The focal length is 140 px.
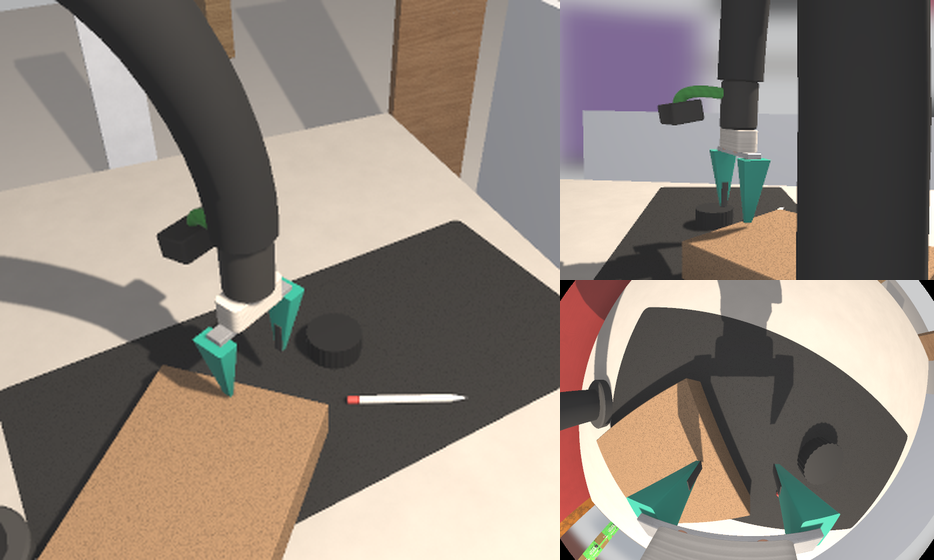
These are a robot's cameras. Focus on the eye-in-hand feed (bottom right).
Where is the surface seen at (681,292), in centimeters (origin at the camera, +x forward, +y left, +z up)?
(12.4, 9.6, 18.8)

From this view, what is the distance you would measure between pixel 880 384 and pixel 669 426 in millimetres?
303

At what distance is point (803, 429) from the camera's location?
160 mm

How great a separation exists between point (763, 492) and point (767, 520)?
0.07 metres

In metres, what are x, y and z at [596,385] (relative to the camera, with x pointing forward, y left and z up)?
(0.129, 0.260, 0.060)

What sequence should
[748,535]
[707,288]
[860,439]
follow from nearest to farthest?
[707,288], [860,439], [748,535]

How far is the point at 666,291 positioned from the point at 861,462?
1.401 ft

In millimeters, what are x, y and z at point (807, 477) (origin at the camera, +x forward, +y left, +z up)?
(144, -72, -68)

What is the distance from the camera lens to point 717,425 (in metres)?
0.16

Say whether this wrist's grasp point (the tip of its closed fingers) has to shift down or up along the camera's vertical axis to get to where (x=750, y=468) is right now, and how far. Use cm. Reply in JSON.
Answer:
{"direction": "down", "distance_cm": 2.0}

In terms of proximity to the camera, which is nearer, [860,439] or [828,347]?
[828,347]

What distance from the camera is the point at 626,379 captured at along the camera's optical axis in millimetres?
148

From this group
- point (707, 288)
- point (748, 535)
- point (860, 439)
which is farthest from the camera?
point (748, 535)

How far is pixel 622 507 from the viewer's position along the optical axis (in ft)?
0.67

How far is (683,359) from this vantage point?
145 millimetres

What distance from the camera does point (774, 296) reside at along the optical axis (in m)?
0.13

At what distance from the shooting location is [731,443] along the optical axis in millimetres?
164

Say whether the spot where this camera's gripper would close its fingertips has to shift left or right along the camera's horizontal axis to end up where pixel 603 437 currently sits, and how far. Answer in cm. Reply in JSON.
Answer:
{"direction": "left", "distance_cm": 20.5}

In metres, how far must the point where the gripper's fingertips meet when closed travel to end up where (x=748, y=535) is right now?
0.20

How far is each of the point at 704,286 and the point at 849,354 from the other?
0.23 meters

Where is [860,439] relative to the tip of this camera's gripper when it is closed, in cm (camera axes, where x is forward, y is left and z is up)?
(4.2, -18.7, 1.1)

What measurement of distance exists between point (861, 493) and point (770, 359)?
307mm

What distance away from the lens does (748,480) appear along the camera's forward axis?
0.17m

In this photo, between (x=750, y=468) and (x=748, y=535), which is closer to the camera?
(x=750, y=468)

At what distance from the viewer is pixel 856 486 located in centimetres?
18.0

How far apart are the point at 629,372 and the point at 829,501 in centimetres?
39.2
